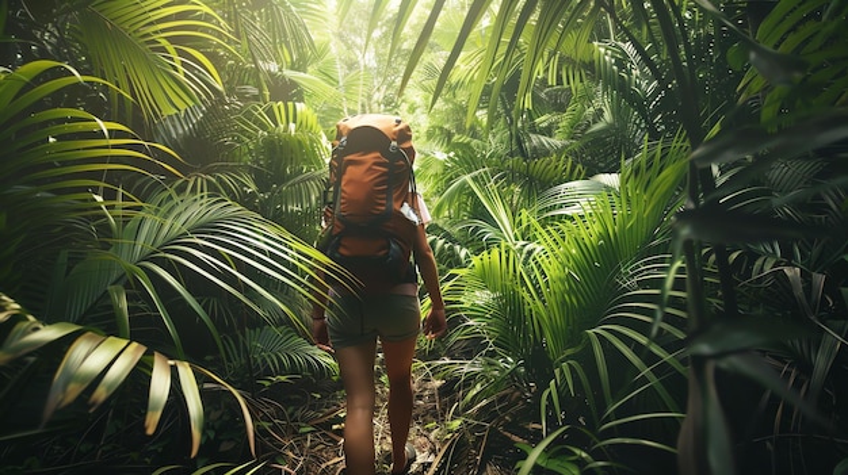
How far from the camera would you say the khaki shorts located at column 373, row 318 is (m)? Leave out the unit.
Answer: 2.175
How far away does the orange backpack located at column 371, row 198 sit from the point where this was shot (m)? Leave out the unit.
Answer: 2.171
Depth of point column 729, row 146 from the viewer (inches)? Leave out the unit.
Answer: 35.7
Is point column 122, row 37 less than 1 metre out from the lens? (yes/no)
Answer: No
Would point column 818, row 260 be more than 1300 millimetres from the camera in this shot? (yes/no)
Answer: Yes
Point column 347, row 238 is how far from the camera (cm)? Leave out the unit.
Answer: 218.7
